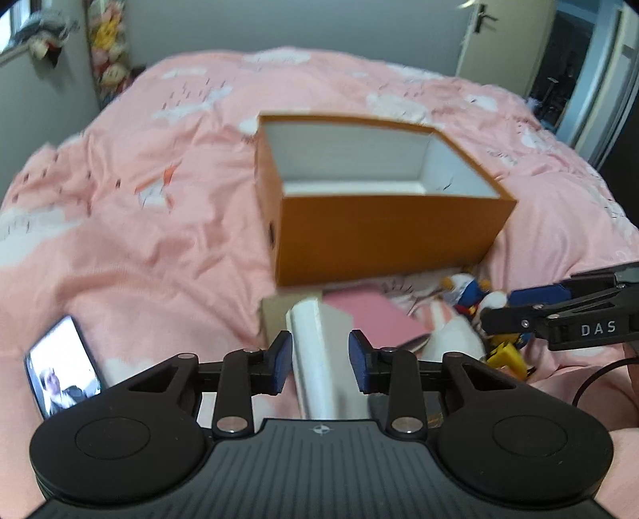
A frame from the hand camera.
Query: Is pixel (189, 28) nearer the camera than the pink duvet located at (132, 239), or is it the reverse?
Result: The pink duvet located at (132, 239).
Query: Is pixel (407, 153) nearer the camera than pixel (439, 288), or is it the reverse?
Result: Pixel (439, 288).
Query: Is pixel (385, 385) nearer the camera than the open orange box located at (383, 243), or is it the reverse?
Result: Pixel (385, 385).
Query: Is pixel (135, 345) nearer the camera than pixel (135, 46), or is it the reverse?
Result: Pixel (135, 345).
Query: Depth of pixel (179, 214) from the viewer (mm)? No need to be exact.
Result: 298mm.
